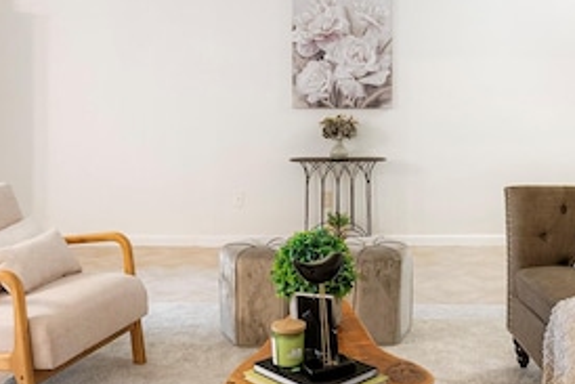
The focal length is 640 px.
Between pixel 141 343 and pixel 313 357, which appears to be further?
pixel 141 343

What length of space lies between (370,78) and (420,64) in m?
0.44

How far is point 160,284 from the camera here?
4392mm

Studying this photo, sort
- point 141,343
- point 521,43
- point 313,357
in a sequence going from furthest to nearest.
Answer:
point 521,43 > point 141,343 > point 313,357

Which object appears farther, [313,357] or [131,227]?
[131,227]

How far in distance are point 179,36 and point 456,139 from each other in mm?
2451

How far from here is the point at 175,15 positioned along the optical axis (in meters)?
5.24

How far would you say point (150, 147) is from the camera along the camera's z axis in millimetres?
5414

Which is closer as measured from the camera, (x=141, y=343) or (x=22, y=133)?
(x=141, y=343)

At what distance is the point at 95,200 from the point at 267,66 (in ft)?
5.97

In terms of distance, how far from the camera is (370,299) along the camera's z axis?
322 centimetres

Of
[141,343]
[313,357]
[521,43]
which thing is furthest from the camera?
[521,43]

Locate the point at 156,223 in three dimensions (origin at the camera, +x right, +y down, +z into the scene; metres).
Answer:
(-1.08, 0.24, 5.51)

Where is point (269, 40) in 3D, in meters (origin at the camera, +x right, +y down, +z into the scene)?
(-0.14, -1.26, 5.22)

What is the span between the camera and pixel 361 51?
5.16 metres

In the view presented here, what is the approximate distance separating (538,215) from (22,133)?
4.23 meters

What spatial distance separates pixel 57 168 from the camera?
5.47 m

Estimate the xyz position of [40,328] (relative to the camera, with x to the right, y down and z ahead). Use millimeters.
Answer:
(-883, 475, 2451)

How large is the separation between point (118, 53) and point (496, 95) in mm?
3154

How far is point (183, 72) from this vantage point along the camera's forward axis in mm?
5311

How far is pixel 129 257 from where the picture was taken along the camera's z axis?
10.3ft

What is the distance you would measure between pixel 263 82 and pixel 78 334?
3116mm

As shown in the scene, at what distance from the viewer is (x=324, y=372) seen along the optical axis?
167 cm
